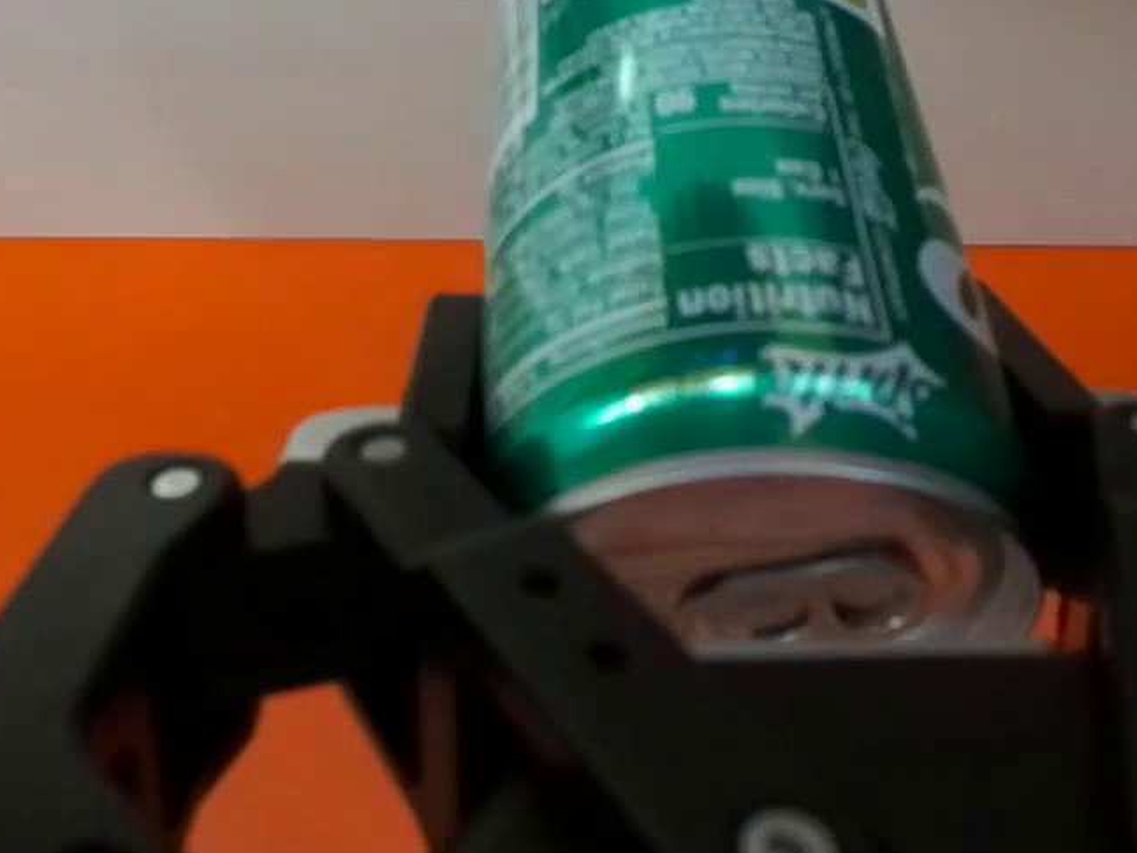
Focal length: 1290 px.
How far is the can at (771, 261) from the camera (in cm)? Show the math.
Actual size ≈ 5.1 cm
Edge pixels: (484, 302), (958, 235)
Size in the image = √((958 − 484)² + (302 − 235)²) = 479 px
Depth = focal length × actual size / size in the image = 1290 × 5.1 / 479 = 13.7 cm
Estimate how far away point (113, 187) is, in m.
0.465
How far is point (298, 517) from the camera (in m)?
0.121
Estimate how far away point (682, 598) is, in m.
0.129
